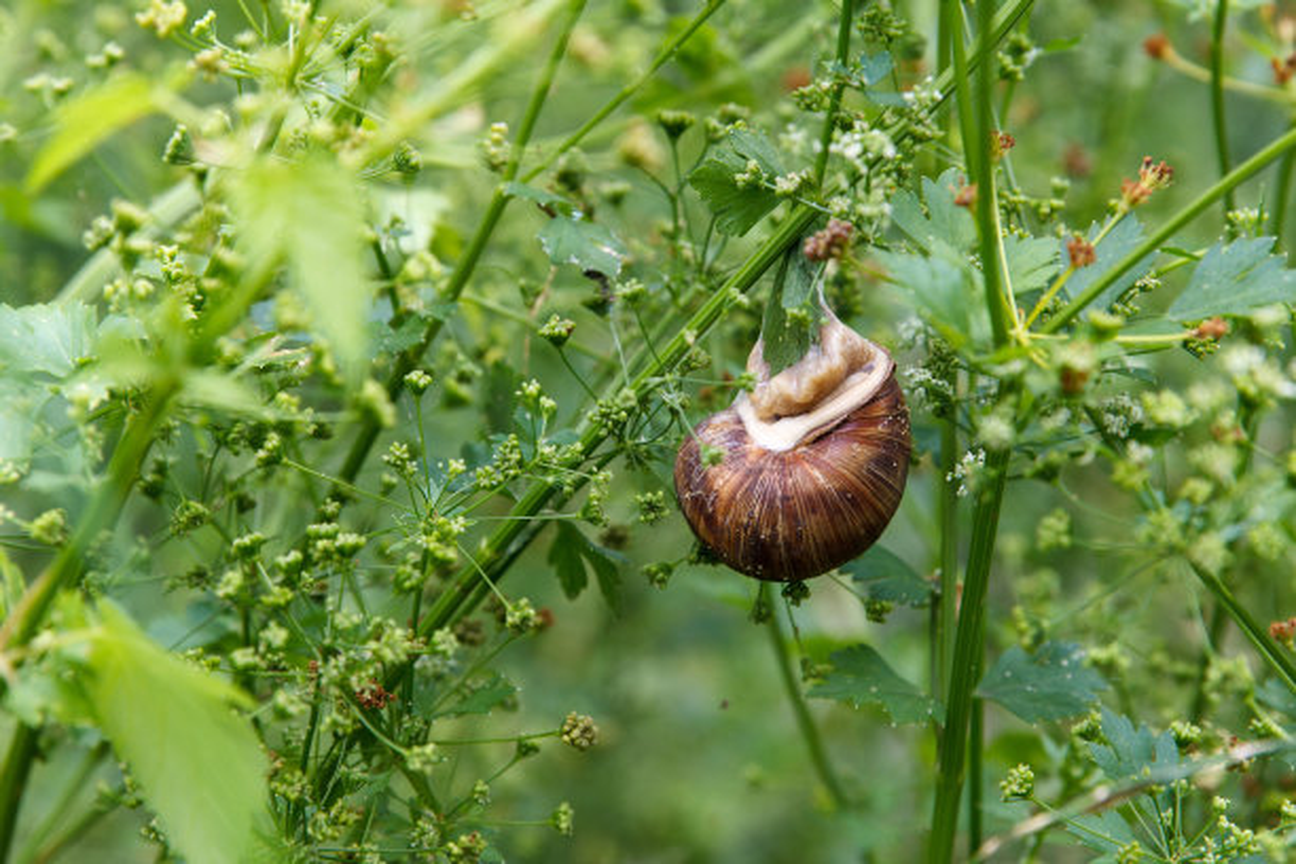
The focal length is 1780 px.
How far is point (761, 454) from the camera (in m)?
0.282
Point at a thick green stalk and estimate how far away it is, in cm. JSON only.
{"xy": [598, 435], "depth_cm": 28.9}
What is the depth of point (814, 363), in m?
0.290
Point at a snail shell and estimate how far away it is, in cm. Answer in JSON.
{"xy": [801, 462], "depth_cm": 27.7}
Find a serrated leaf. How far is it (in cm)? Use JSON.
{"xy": [312, 244], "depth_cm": 20.6}
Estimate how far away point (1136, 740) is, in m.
0.282
